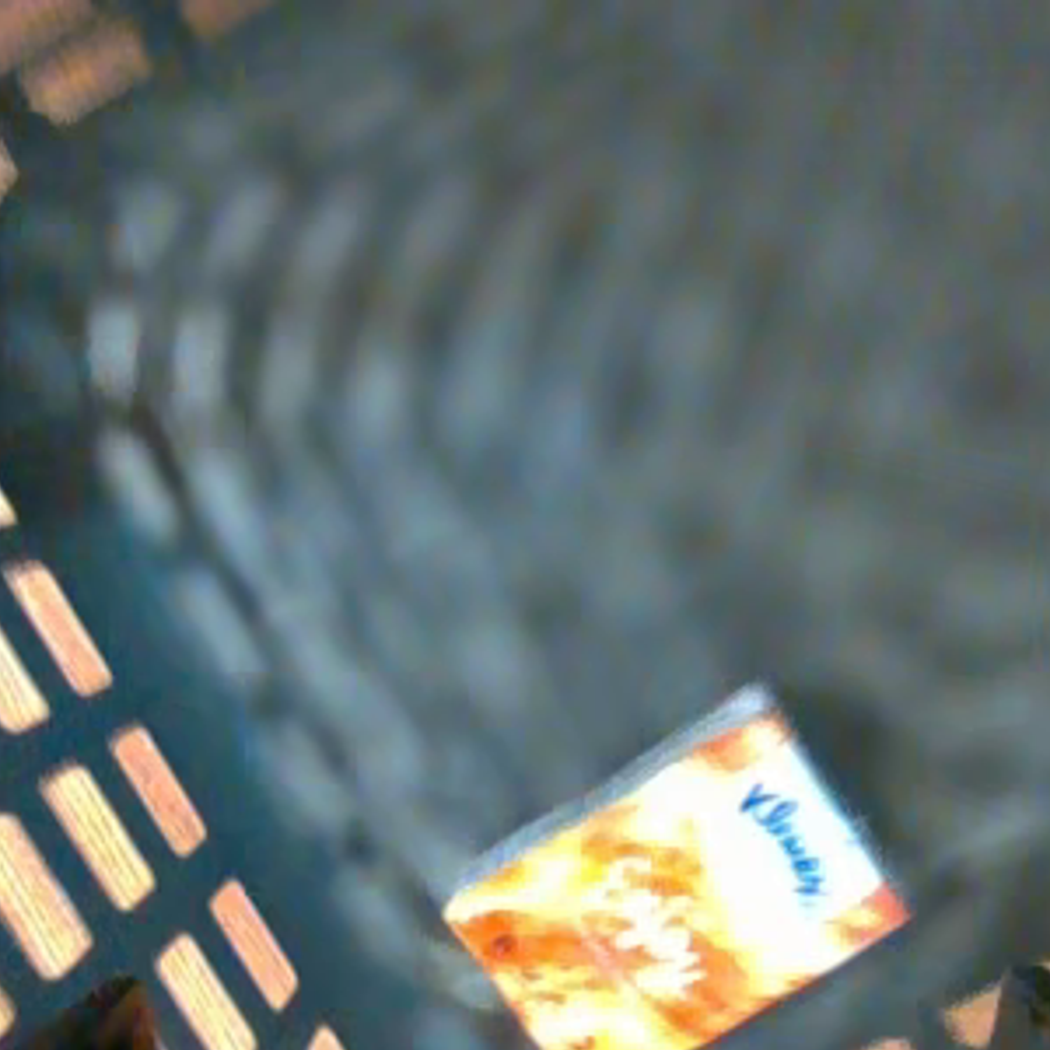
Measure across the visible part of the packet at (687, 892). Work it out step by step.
Physical size ≈ 7.4 cm
Edge pixels: (512, 1003), (834, 800)
Apparent size = √((834 - 512)² + (1003 - 800)²) = 381 px
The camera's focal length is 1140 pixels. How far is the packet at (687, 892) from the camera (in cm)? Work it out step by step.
Depth = focal length × physical size / apparent size = 1140 × 7.4 / 381 = 22.1 cm
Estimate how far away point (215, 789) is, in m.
0.234
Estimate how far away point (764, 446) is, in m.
0.232
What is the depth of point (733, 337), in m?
0.229
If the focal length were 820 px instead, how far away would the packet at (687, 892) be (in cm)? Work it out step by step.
Depth = focal length × physical size / apparent size = 820 × 7.4 / 381 = 15.9 cm
